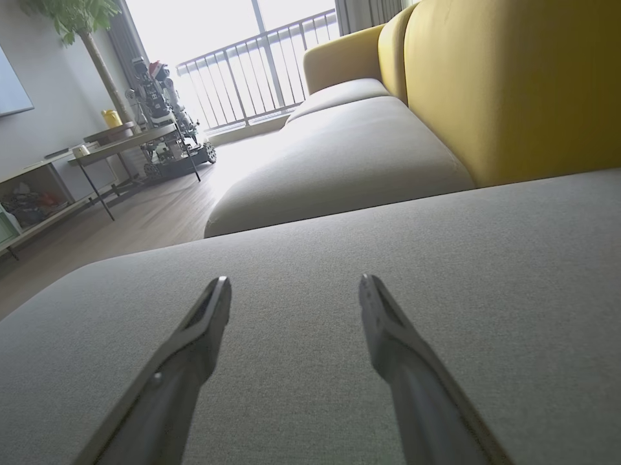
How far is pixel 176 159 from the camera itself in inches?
110.39

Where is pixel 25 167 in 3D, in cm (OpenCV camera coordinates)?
(-202.3, -46.3, 211.3)

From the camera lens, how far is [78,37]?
9.518 ft

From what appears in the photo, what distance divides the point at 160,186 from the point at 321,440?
2813 millimetres

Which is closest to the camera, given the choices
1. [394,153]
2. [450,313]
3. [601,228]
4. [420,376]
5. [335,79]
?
[420,376]

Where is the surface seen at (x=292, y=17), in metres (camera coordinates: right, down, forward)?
(-0.176, -2.131, 3.155)

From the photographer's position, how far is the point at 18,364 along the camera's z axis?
1.065ft

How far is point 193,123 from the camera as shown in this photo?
3.05m

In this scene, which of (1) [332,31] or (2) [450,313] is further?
(1) [332,31]

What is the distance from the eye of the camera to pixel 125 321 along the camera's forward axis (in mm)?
333

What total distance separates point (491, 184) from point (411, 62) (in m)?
0.78

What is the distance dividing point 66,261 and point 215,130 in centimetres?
247.9

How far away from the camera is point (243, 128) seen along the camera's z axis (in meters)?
3.48

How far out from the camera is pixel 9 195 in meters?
2.08

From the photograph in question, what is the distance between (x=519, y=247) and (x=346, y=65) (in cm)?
236.1

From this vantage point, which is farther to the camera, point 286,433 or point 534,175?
point 534,175

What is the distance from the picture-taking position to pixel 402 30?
1.38m
